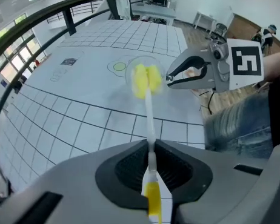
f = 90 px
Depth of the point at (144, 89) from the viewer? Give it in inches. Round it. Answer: approximately 6 in
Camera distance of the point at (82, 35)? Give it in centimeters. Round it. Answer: approximately 41 cm
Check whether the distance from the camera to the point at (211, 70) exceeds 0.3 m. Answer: no
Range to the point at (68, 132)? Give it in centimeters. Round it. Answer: approximately 22 cm
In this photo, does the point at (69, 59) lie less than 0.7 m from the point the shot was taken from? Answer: yes
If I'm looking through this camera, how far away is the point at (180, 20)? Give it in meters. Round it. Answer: approximately 2.34 m
